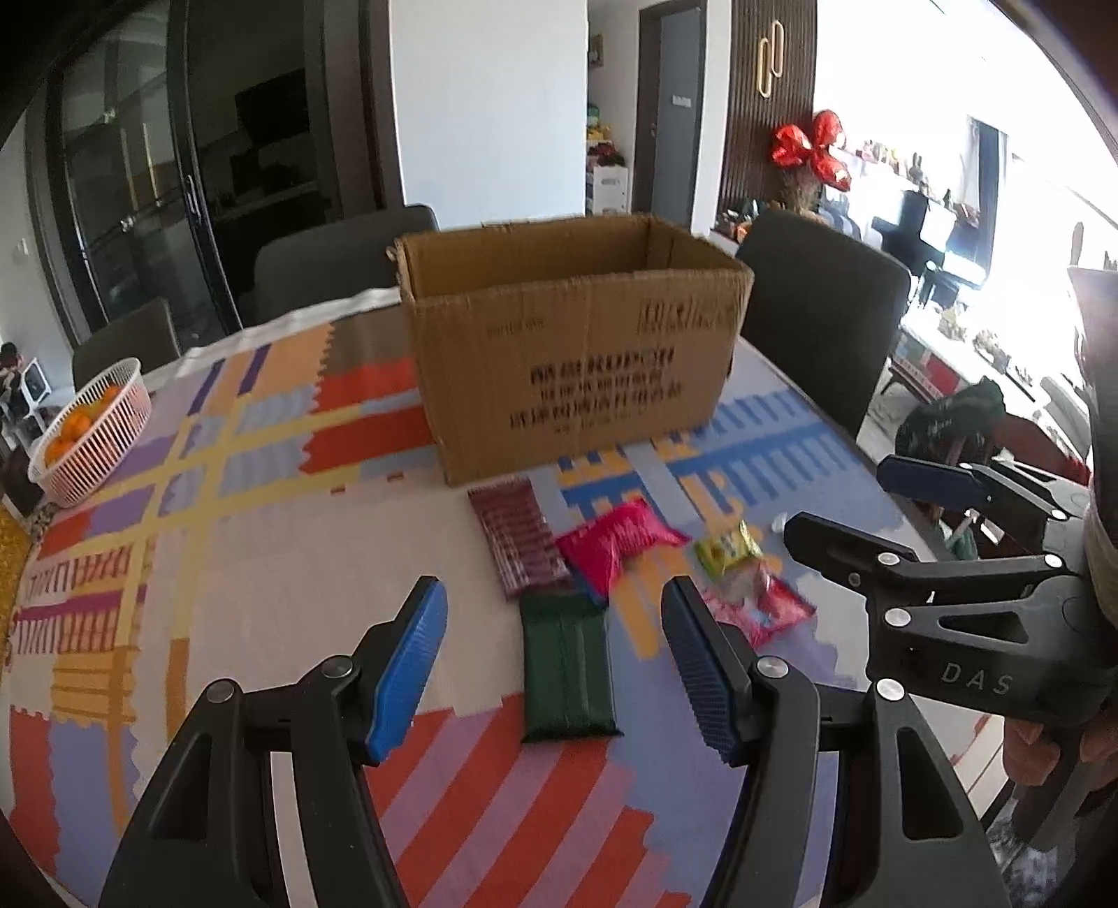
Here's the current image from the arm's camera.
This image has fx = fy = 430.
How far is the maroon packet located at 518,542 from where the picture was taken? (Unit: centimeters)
approximately 27.8 centimeters

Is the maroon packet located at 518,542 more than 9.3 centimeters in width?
no

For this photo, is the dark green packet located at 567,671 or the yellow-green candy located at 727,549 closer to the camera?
the dark green packet

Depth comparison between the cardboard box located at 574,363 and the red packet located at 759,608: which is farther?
the cardboard box

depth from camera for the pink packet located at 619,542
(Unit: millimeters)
approximately 255 millimeters

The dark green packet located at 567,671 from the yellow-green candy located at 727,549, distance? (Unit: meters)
approximately 0.131 meters

